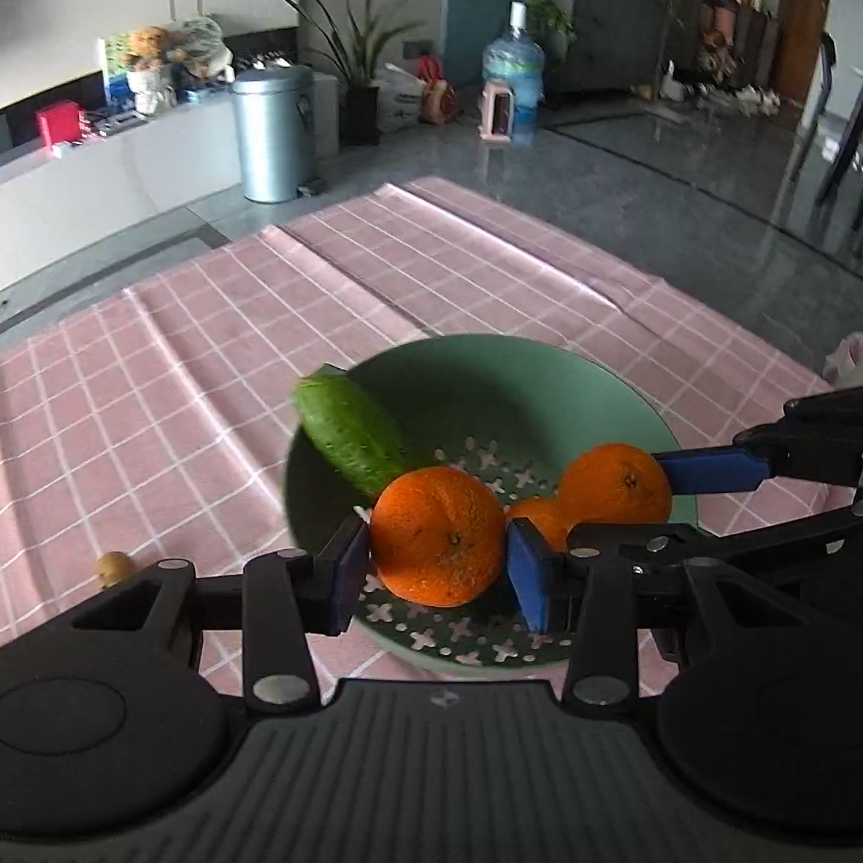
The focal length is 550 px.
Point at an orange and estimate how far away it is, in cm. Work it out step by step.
Pixel: (438, 525)
Endpoints: (437, 466), (437, 606)
Size in pixels = 606 - 466 = 140 px
Actual size ≈ 3.8 cm
Distance = focal length * actual size / size in pixels = 550 * 3.8 / 140 = 14.9 cm
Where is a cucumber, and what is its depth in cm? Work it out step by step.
Pixel: (349, 426)
Endpoints: (321, 453), (379, 404)
Size in pixels = sqrt((379 - 321)^2 + (453 - 404)^2) = 76 px
Actual size ≈ 3.5 cm
Distance = focal length * actual size / size in pixels = 550 * 3.5 / 76 = 25.3 cm
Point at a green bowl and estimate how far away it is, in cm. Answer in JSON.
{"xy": [507, 409], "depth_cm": 33.3}
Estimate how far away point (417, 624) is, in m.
0.265
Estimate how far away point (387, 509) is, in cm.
14.0
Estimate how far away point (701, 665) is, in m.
0.060
